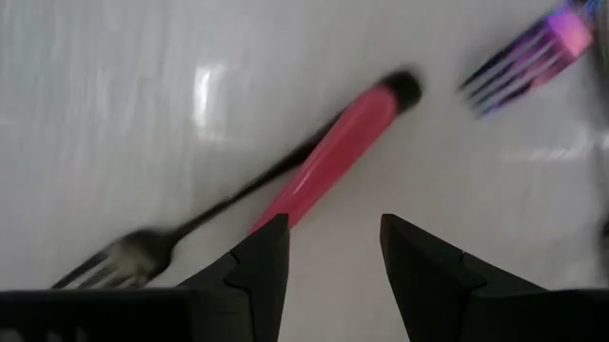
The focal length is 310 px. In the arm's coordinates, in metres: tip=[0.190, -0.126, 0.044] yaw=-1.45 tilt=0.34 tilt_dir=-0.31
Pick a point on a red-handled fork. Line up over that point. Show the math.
Red-handled fork: pixel (327, 156)
Going straight down, the gripper lands at: (308, 203)
Error right in the image: about 0.010 m
Error up in the image: about 0.027 m
Image right, in the arm's axes = (cos(yaw), sin(yaw)) = (cos(-1.45), sin(-1.45)) = (0.121, -0.993)
Image up, in the arm's axes = (-sin(yaw), cos(yaw)) = (0.993, 0.121)
Move = error right * image right + error up * image up = 0.010 * (0.121, -0.993) + 0.027 * (0.993, 0.121) = (0.028, -0.007) m
New position = tip + move = (0.190, -0.126) + (0.028, -0.007) = (0.218, -0.133) m
Distance to move = sqrt(0.028^2 + (-0.007)^2) = 0.029 m
Lined up before moving (within 0.02 m)? 0.029 >= 0.02, so no
